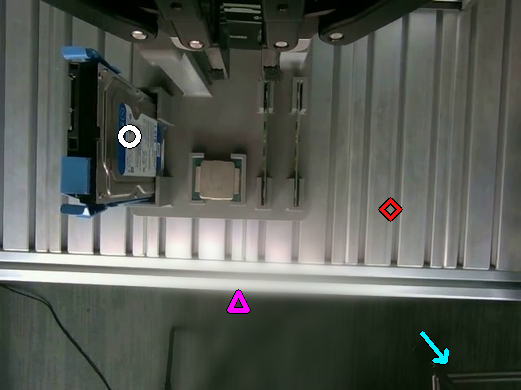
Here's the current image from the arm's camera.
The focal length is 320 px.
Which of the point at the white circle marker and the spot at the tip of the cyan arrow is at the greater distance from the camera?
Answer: spot at the tip of the cyan arrow
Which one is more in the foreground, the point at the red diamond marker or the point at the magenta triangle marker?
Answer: point at the red diamond marker
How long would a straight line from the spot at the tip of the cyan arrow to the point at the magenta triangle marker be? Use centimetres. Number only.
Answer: 83.2
